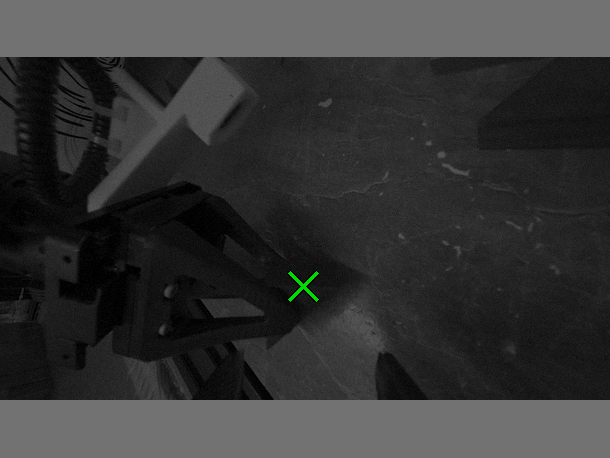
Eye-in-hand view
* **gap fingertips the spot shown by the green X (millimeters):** 44
